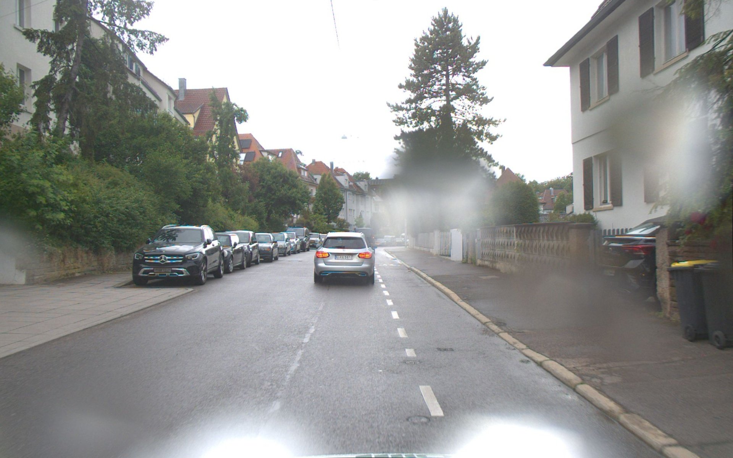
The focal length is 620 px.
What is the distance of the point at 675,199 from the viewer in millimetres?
8172

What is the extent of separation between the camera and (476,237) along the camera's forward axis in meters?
25.8

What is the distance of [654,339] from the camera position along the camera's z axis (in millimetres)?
7795

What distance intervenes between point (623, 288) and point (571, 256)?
3.35 m

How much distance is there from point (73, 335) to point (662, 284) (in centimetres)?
883

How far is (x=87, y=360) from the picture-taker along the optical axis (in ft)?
23.6

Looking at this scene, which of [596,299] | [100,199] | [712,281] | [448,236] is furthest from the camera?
[448,236]

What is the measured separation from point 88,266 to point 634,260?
622 inches

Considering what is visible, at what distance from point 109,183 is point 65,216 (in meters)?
7.57

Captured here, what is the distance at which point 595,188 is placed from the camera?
1999 centimetres

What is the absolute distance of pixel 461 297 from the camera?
542 inches

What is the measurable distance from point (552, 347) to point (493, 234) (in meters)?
13.8

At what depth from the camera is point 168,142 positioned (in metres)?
32.3

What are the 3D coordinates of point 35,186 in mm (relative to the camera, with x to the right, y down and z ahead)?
(-8361, -924, 15285)

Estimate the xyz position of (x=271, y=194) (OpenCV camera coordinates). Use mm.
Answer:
(-10320, -2985, 62952)

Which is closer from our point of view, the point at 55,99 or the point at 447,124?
the point at 55,99

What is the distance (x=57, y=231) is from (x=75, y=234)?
518mm

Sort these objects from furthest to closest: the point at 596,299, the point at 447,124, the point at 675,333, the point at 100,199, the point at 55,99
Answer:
the point at 447,124 > the point at 55,99 > the point at 100,199 > the point at 596,299 > the point at 675,333

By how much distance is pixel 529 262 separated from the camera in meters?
17.1

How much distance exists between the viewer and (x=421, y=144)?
43210 millimetres

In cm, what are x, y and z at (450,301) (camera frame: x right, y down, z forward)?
(173, 161, 1365)

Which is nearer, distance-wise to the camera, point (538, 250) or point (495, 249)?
point (538, 250)
